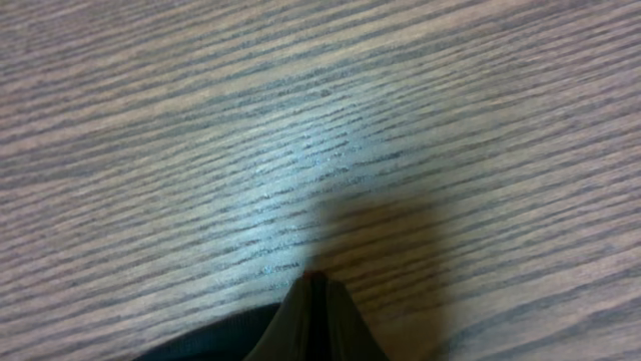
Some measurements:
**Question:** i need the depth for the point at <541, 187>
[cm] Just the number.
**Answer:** 10.0

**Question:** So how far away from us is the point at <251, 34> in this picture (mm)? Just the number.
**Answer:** 113

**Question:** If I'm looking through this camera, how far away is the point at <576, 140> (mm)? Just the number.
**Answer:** 101

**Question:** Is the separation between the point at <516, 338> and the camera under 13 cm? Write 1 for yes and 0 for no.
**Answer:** 1

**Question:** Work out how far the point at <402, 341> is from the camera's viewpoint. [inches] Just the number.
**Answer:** 3.9

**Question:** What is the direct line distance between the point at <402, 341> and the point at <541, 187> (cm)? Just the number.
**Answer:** 6.4

